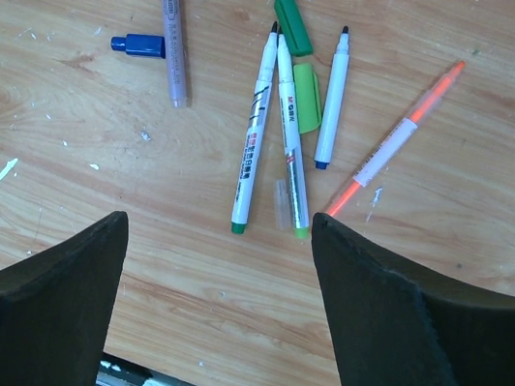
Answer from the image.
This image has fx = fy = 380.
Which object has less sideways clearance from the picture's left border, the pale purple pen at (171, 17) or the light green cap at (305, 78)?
The pale purple pen.
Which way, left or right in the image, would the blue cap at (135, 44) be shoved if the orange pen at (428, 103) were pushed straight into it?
Left.
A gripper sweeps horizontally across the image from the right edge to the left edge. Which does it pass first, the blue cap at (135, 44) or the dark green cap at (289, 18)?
The dark green cap.
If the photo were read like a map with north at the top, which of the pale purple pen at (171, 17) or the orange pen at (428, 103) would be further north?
The pale purple pen.
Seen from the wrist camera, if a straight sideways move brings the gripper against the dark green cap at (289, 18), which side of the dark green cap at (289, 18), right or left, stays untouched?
Right.
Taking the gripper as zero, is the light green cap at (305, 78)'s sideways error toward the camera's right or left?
Right.
